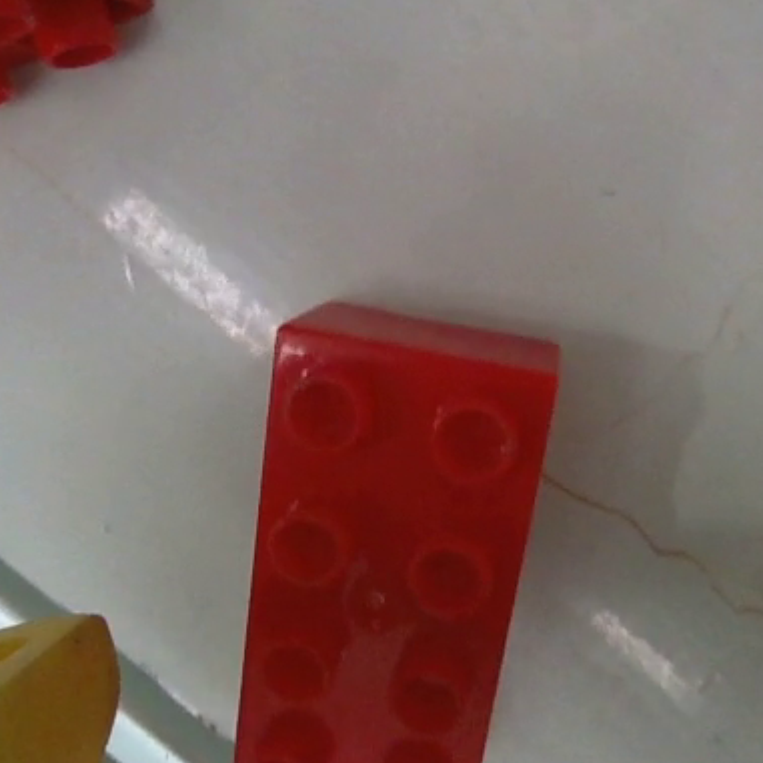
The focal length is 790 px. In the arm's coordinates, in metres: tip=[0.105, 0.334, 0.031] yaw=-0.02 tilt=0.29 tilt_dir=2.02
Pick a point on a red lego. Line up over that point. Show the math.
Red lego: at (407, 425)
Where the gripper would land: (458, 657)
Offset right in the image ≈ -0.006 m
Offset up in the image ≈ 0.030 m
Image right, in the arm's axes = (cos(yaw), sin(yaw)) = (cos(-0.02), sin(-0.02)) = (1.000, -0.020)
Image up, in the arm's axes = (-sin(yaw), cos(yaw)) = (0.020, 1.000)
Move = offset right · image right + offset up · image up = -0.006 · (1.000, -0.020) + 0.030 · (0.020, 1.000) = (-0.005, 0.030) m
Target = tip + move = (0.105, 0.334) + (-0.005, 0.030) = (0.100, 0.364) m
Distance to move = √((-0.005)² + 0.030²) = 0.030 m
Lined up before the move (within 0.02 m)? 0.030 ≥ 0.02, so no
